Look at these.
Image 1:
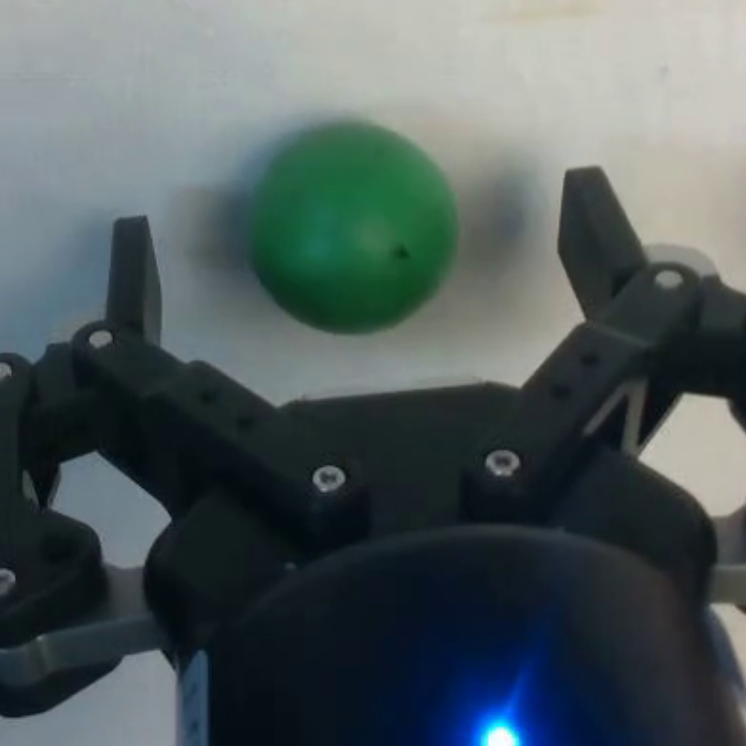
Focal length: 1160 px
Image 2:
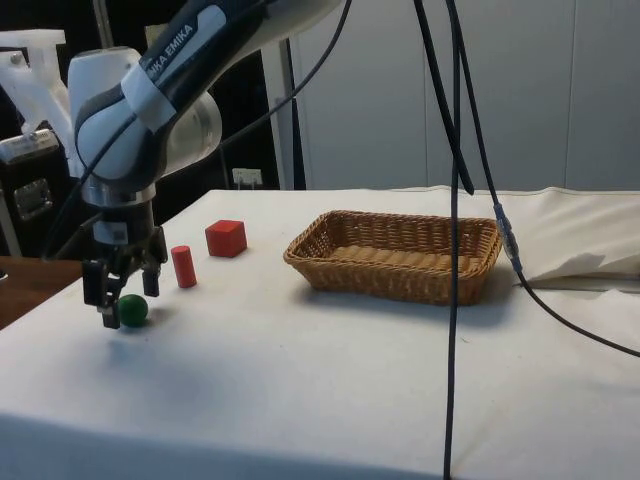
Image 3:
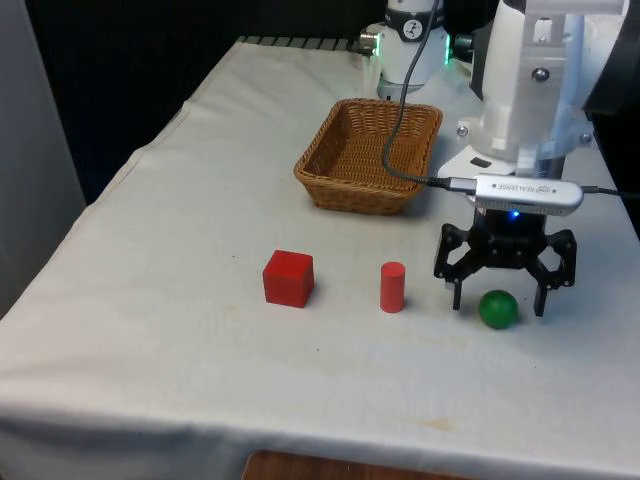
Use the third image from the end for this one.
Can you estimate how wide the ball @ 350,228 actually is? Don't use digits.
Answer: Four centimetres.
